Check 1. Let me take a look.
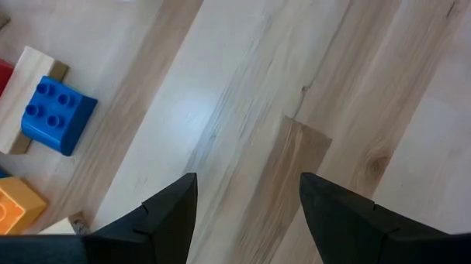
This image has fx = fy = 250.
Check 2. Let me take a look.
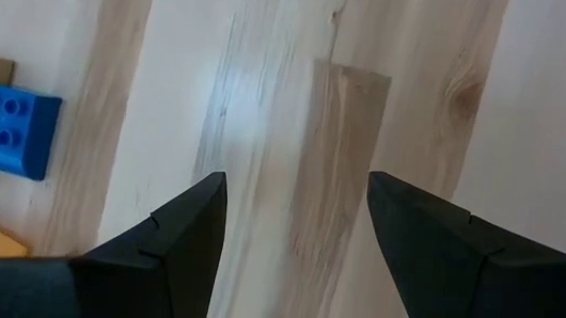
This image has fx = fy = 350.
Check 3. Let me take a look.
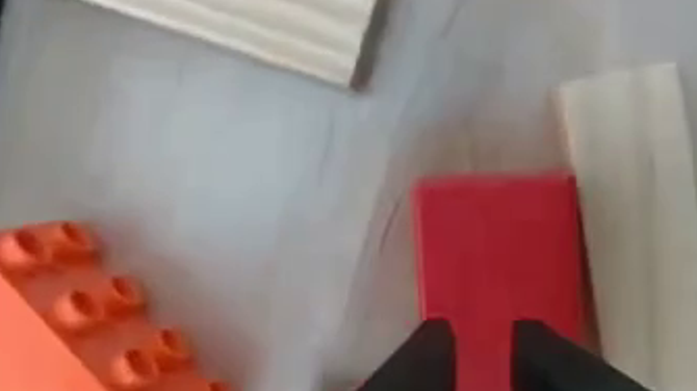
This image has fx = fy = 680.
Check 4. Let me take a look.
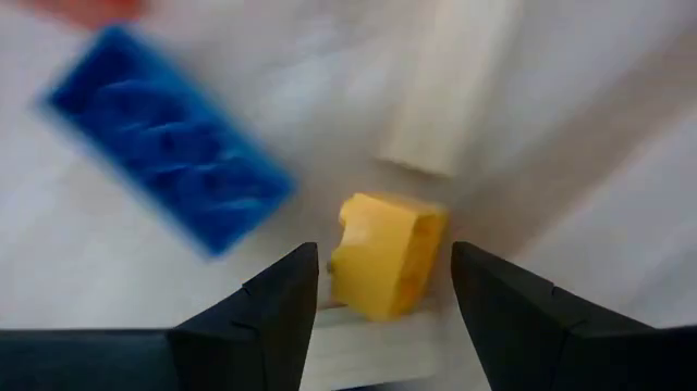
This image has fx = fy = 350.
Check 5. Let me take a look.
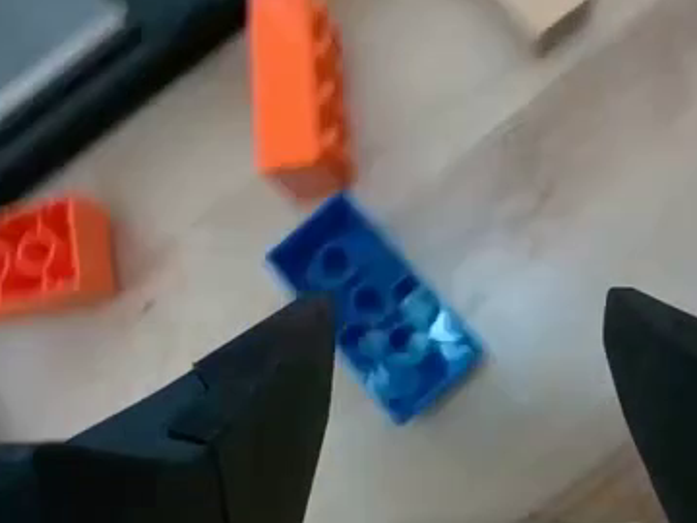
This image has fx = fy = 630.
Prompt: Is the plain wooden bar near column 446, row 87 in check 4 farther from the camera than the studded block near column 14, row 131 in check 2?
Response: No

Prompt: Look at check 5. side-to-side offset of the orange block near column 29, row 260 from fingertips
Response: Left by 13.5 centimetres

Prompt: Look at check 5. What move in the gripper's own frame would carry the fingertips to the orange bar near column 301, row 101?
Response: Left by 4.4 centimetres, up by 2.1 centimetres and forward by 9.8 centimetres

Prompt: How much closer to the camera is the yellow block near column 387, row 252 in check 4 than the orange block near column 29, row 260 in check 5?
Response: 10.8 centimetres

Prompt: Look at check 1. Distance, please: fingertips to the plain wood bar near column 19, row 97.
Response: 17.5 centimetres

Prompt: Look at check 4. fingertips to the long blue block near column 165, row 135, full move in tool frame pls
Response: Left by 6.3 centimetres, up by 3.8 centimetres and forward by 0.2 centimetres

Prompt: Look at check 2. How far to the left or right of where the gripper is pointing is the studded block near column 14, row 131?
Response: Left by 13.5 centimetres

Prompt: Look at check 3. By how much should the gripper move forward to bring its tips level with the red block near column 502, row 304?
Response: 1.4 centimetres

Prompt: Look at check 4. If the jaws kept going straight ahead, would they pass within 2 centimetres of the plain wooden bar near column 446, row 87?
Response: No

